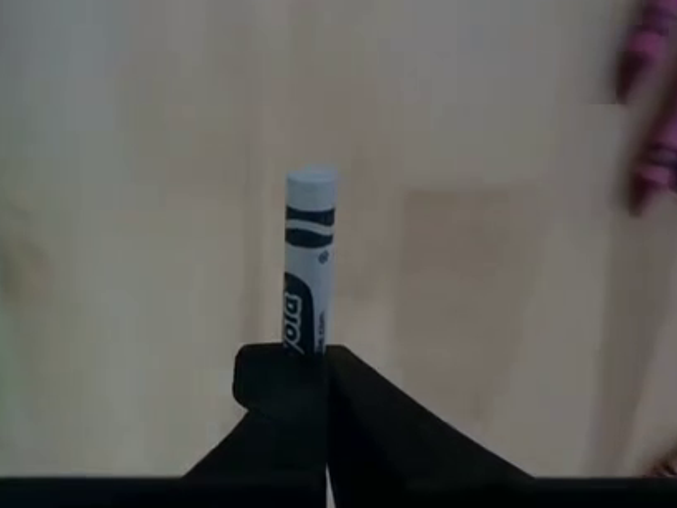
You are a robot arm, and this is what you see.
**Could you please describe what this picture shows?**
A dark gripper holds a pale grey-white crayon upright above a light wooden surface, with blurry pink crayons at the right edge.

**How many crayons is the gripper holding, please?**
One

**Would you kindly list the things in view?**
Black gripper, grey-white crayon, pink crayons, wooden surface

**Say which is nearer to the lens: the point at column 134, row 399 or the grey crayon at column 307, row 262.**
grey crayon at column 307, row 262

